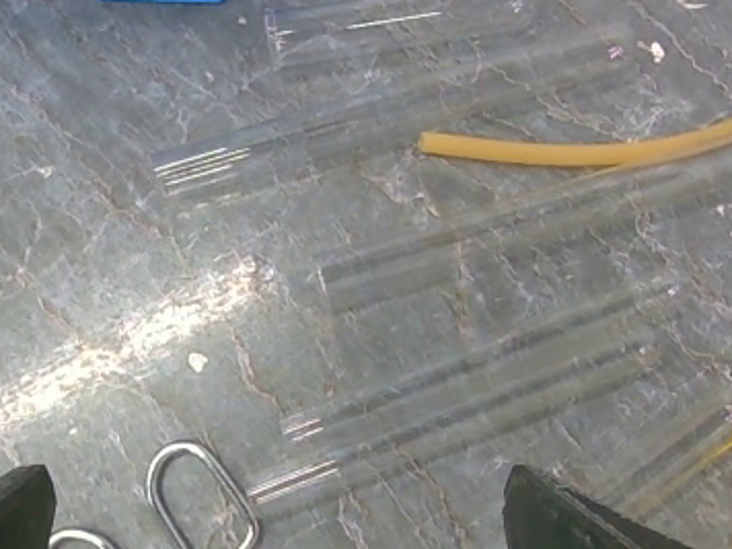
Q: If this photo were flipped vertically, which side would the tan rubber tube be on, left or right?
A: right
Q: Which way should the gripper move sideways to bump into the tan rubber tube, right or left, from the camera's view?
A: right
